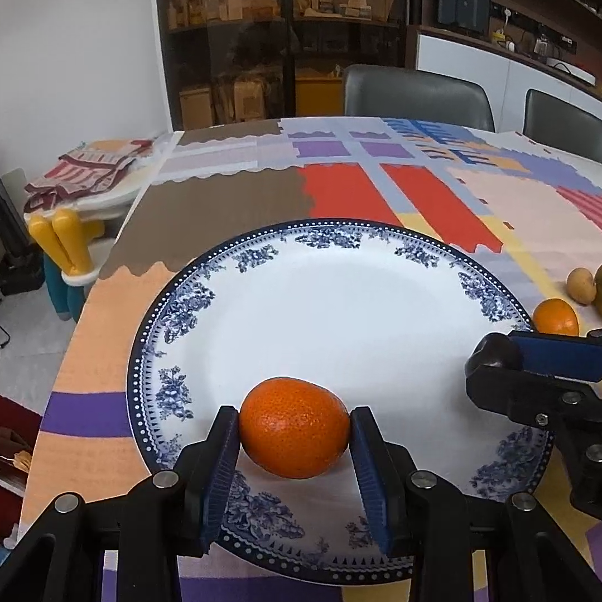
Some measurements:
How wide is the orange near column 293, row 423, so I know how far to open the claw in mm? Reply in plain English.

The orange near column 293, row 423 measures 38 mm across.

If you stretched a string from the orange near column 293, row 423 straight to the plate near column 374, row 313, how long would it be in mm? Reply in plain English.

A straight line from the orange near column 293, row 423 to the plate near column 374, row 313 would be 102 mm long.

Depth-wise, which is further back, the orange near column 293, row 423 or the plate? Reply in plain English.

Between the orange near column 293, row 423 and the plate, the greater distance from the camera belongs to the plate.

